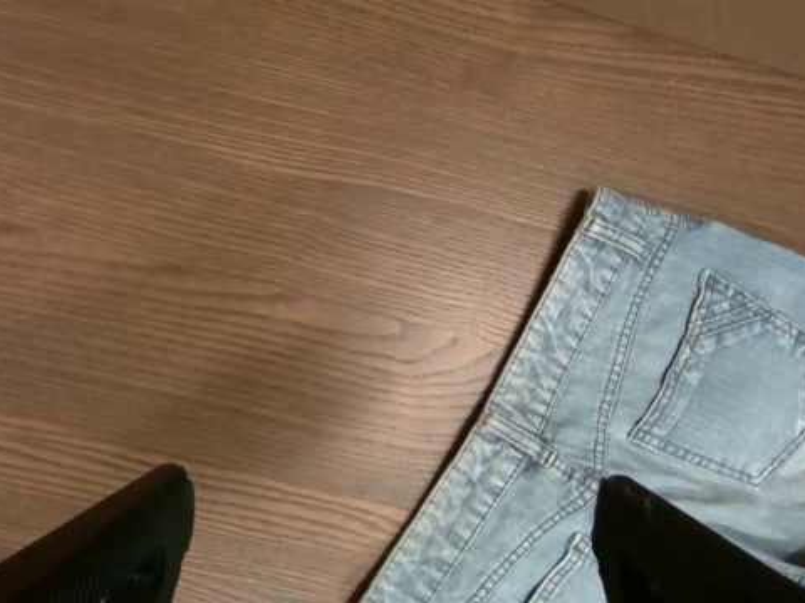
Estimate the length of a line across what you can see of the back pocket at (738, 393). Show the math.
Real span ≈ 12.7 cm
Opposite edges: (705, 467), (776, 312)
Apparent span = sqrt((776 - 705)^2 + (467 - 312)^2) = 170 px
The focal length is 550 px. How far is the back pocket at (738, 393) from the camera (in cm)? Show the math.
Distance = focal length * real span / apparent span = 550 * 12.7 / 170 = 41.1 cm
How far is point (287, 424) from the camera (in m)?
0.362
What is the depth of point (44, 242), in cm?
35.4
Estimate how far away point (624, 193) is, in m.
0.394
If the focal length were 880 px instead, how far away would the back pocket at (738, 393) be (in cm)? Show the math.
Distance = focal length * real span / apparent span = 880 * 12.7 / 170 = 65.7 cm
